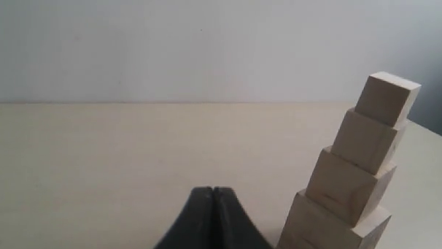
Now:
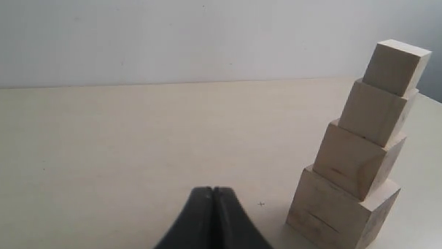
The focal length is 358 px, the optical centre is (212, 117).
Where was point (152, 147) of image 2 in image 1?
[148, 166]
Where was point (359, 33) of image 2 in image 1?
[354, 60]
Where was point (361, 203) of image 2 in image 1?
[352, 229]
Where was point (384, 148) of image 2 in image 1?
[375, 176]
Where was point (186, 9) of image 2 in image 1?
[186, 32]
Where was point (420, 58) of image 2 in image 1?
[410, 91]
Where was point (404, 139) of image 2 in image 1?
[394, 168]
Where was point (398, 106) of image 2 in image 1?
[389, 136]
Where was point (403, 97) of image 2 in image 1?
[394, 127]
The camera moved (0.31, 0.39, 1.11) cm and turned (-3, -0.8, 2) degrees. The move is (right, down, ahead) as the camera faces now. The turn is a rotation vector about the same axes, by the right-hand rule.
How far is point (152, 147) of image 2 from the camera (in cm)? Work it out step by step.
In image 1: (148, 166)
Lens distortion: small
Without the rotation = (148, 166) rotated by (3, 0.8, -2) degrees = (155, 149)
Disparity in x = 155 - 152 = 3 px, too small to triangulate
Depth by eye ~ 51.7 cm
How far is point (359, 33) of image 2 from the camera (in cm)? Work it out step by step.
In image 1: (354, 60)
Lens distortion: small
Without the rotation = (354, 60) rotated by (3, 0.8, -2) degrees = (359, 35)
Disparity in y = 35 - 33 = 2 px, too small to triangulate
Depth by eye ~ 91.8 cm
